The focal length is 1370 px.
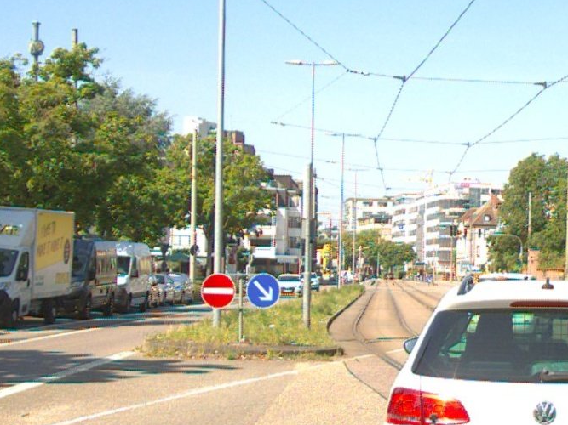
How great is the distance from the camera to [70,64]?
53.6 m

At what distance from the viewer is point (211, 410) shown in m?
14.5

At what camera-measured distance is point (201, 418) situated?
14082 mm

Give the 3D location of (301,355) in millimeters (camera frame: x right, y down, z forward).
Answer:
(315, 2383, 24112)

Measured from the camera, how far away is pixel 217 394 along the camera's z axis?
659 inches

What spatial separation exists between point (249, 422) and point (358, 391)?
13.4 feet

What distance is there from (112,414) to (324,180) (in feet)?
57.9

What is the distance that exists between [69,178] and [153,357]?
33.4 meters

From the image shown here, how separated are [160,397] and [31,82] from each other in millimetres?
40885

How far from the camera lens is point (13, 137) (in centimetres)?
4569

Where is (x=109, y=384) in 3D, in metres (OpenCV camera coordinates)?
(-2.14, 2.05, 17.59)

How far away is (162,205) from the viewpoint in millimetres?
72910

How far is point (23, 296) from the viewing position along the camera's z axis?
38263mm

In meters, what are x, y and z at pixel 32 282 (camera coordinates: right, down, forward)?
(-6.79, 1.85, 39.16)

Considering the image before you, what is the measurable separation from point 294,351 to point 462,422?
703 inches

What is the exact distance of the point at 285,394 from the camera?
16313mm

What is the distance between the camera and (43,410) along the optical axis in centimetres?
1470
